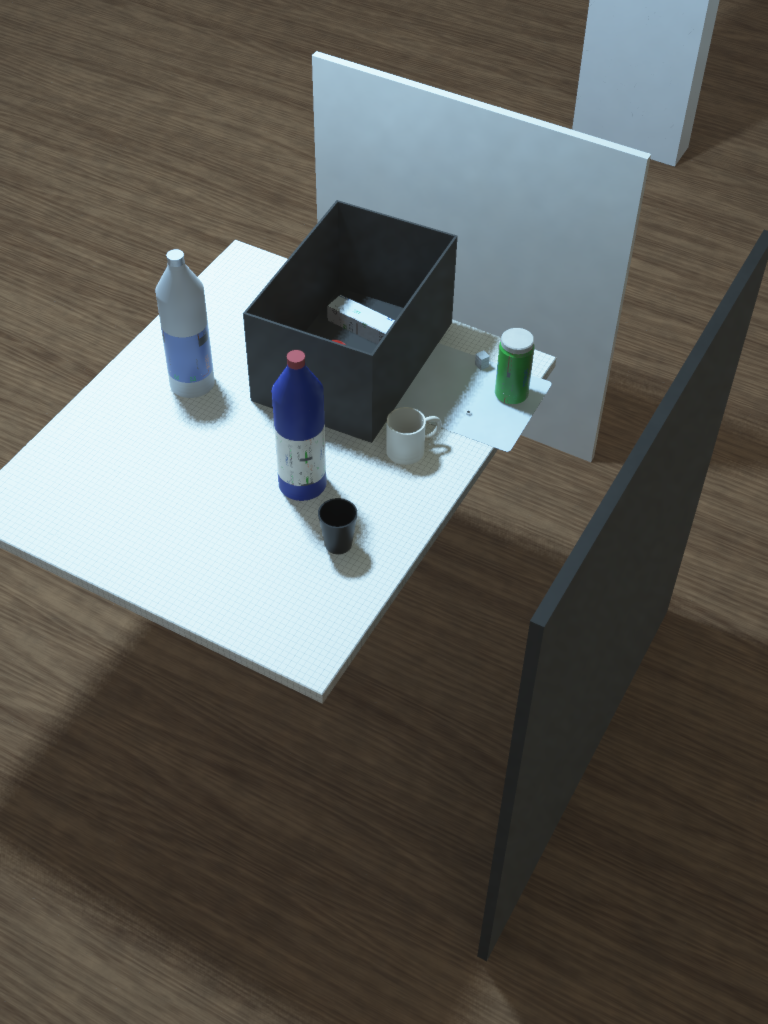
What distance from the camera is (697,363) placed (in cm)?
202.6

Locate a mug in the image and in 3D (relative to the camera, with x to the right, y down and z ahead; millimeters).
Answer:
(408, 435), at (44, -138, 2409)

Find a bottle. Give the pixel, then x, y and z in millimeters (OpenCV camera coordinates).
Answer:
(299, 430), at (-144, -139, 2269)

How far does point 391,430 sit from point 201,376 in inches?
15.76

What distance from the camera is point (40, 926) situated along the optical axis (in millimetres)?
2533

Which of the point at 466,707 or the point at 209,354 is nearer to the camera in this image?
the point at 209,354

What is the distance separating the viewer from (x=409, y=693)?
2.887 metres

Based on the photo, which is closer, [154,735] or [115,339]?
[154,735]

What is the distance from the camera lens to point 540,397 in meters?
2.587

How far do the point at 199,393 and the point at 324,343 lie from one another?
1.087 ft

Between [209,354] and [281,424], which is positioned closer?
[281,424]

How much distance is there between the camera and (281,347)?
242.6cm

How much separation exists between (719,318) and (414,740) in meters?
1.159

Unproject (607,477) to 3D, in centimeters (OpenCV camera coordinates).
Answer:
(55.6, -8.6, 331.2)

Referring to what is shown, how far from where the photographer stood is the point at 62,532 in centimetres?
235.1

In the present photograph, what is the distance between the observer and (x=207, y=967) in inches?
97.83

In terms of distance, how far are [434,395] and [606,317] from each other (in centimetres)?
61.8

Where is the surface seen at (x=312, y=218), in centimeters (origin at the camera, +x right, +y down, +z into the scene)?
(-21.4, -87.9, 399.1)

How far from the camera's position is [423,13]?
15.719 feet
